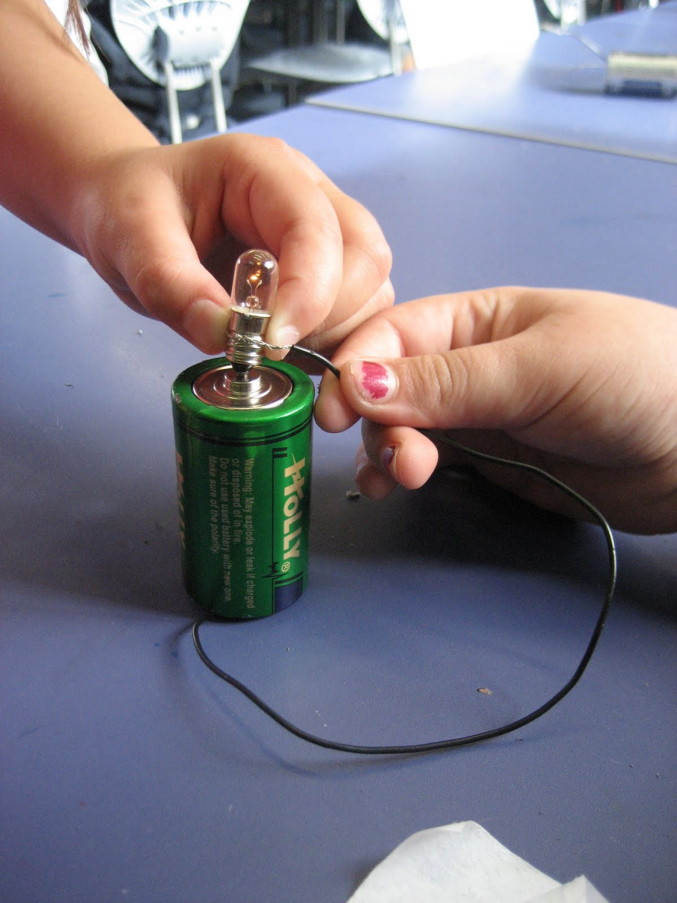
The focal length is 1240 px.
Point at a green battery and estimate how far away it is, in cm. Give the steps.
Location: (244, 486)
Opposite edges: (228, 359), (246, 616)
Apparent size = sqrt((246 - 228)^2 + (616 - 359)^2) = 258 px
Actual size: about 6.1 cm
Distance = focal length * actual size / apparent size = 1240 * 6.1 / 258 = 29.3 cm
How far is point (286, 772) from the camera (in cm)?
26.8
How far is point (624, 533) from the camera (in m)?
0.35
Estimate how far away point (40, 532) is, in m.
0.33
